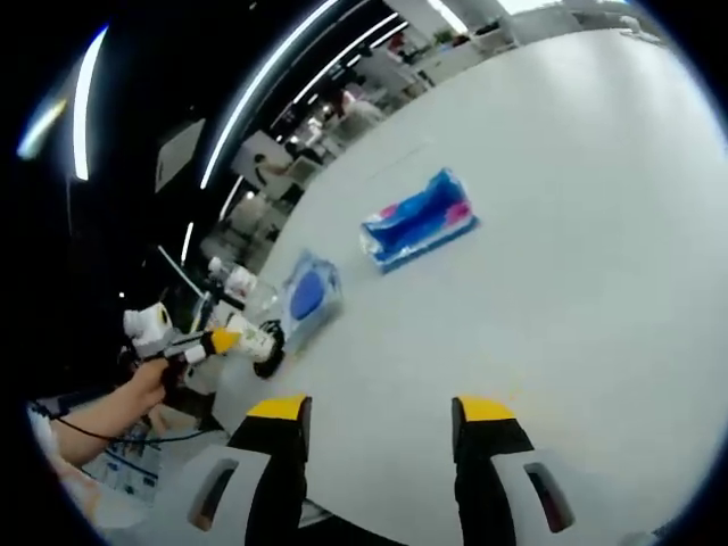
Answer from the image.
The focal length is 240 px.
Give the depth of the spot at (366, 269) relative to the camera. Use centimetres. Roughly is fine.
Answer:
Looks like 31 centimetres.
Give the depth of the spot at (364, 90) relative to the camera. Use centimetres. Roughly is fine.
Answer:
Looks like 234 centimetres.
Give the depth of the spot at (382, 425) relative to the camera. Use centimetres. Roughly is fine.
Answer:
Looks like 17 centimetres.
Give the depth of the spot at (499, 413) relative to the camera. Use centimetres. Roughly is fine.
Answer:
Looks like 8 centimetres.
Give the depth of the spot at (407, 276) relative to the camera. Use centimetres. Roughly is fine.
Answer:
Looks like 24 centimetres.
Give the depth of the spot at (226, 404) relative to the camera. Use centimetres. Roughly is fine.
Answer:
Looks like 46 centimetres.
